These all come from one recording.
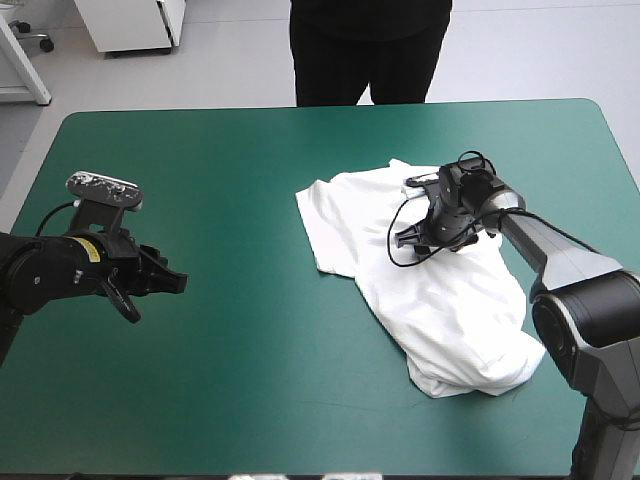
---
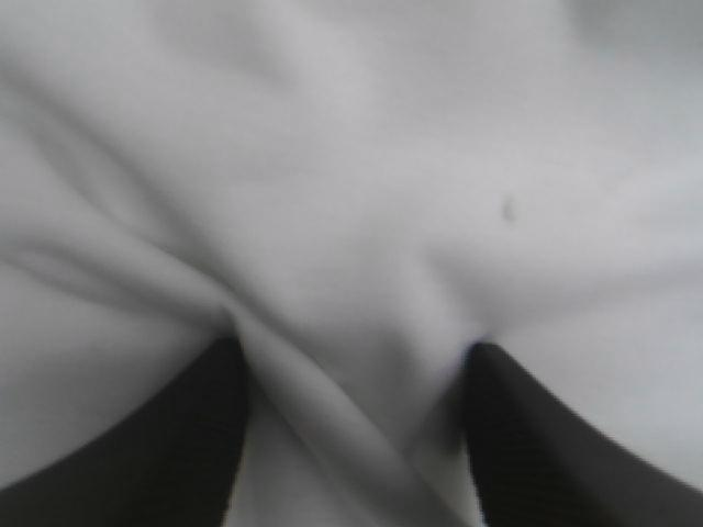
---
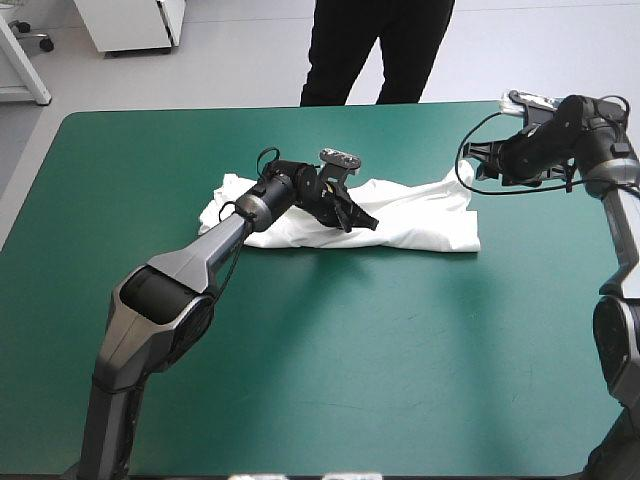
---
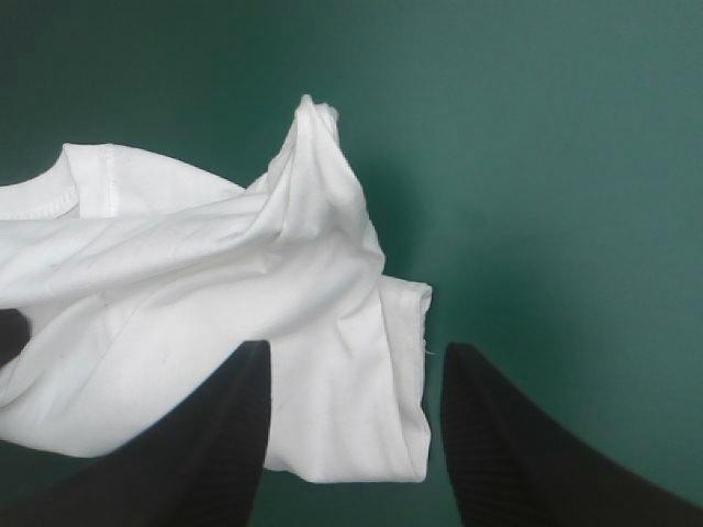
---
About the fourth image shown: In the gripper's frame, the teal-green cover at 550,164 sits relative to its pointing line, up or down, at 19 millimeters up.
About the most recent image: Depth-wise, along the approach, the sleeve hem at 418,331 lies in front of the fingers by 108 millimeters.
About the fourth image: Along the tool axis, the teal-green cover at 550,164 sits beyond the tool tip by 131 millimeters.
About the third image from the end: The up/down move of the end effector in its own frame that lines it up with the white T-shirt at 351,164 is 49 millimeters up.
